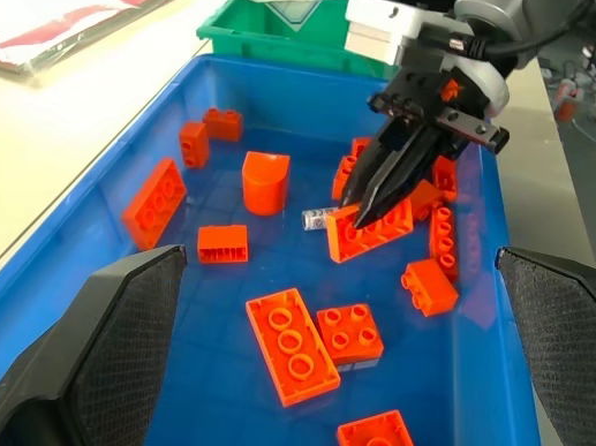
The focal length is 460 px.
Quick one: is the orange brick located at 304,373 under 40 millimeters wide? yes
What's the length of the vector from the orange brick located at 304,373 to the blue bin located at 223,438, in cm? 4.8 centimeters
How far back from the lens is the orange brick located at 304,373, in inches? 8.7 inches
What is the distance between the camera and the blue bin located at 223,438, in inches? 8.3 inches
